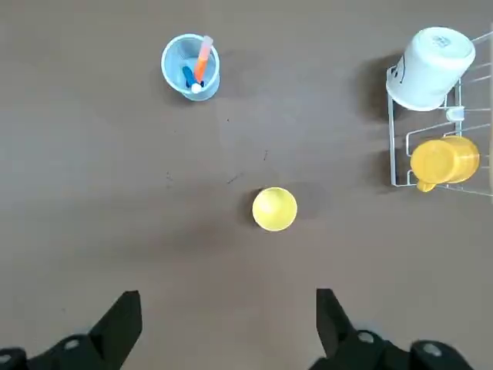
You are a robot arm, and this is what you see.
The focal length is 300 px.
<question>Putting the small pale-blue plastic cup @ (180, 53) into the spot the yellow IKEA cup @ (449, 158) currently occupies means moving it which way in the image, left or right?</question>
<answer>right</answer>
<question>In a 180-degree rotated copy of this photo, is the gripper to the right of the yellow IKEA cup @ (449, 158)?</question>
<answer>yes</answer>
